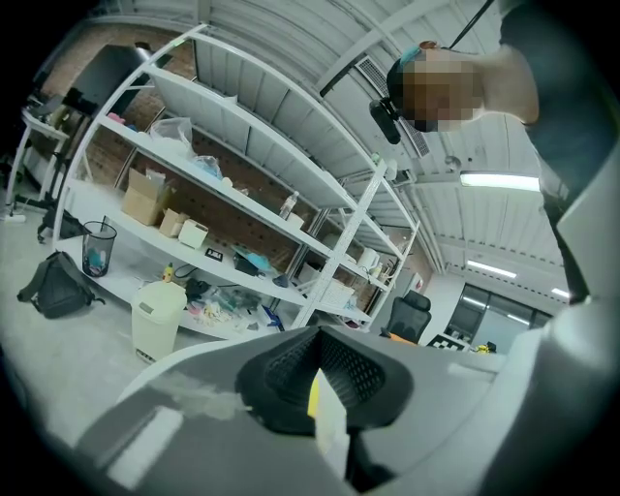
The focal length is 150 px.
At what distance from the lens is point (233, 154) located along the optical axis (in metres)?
1.10

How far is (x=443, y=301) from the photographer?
11.567ft

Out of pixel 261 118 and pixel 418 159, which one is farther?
pixel 418 159

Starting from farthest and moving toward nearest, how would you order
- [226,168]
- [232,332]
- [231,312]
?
[226,168] → [231,312] → [232,332]

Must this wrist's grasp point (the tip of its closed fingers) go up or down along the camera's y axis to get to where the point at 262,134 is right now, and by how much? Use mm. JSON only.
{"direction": "up", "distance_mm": 774}

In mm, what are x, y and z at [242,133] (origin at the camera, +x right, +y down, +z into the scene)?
(-485, -791, 762)

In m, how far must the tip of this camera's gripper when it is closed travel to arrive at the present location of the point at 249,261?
0.86

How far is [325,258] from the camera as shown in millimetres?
1726

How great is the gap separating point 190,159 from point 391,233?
9.192 ft

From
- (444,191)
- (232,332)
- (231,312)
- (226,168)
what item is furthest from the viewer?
(444,191)

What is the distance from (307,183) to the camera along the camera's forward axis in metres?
1.12

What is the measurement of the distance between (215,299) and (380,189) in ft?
5.64

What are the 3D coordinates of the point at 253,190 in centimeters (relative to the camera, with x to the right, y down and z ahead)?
(-58.6, -57.7, 126.5)

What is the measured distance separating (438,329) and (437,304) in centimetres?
77.5

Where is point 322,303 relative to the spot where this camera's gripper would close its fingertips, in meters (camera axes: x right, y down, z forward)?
(0.048, 0.373, 1.035)

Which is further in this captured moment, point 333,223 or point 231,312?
point 333,223

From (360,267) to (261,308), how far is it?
100.0 cm

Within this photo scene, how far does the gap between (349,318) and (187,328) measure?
145.7 centimetres

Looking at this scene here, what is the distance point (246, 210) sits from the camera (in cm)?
120.1

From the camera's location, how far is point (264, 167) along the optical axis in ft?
3.92

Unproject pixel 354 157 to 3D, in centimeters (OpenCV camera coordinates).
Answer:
(33.7, -81.5, 112.1)

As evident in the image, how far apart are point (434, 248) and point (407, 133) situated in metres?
2.81

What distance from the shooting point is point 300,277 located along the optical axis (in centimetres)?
158.4

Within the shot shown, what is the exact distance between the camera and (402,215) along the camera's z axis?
1505 millimetres

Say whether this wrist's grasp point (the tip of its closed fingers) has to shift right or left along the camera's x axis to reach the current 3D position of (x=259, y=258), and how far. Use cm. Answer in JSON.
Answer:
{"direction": "left", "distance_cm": 38.1}

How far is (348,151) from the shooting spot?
1.08 m

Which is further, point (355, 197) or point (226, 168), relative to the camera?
point (355, 197)
